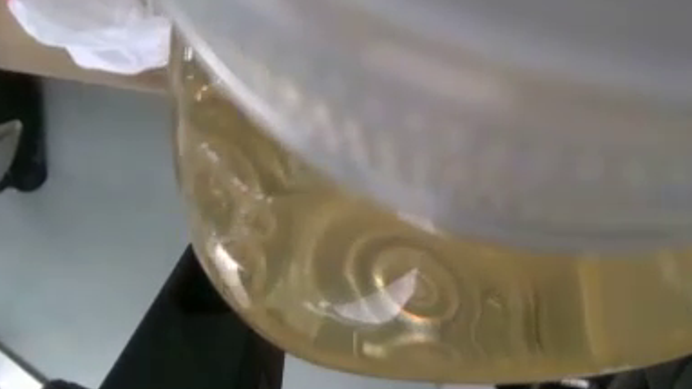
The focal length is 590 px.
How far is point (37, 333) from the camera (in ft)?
8.67

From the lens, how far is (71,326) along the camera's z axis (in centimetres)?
245.0

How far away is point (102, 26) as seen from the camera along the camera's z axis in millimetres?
609

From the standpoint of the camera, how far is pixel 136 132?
205.1 cm

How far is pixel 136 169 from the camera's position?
207.2cm

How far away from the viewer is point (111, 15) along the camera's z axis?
600 millimetres

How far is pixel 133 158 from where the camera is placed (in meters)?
2.08

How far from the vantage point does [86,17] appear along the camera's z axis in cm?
62.0

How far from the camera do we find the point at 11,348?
2.81 metres
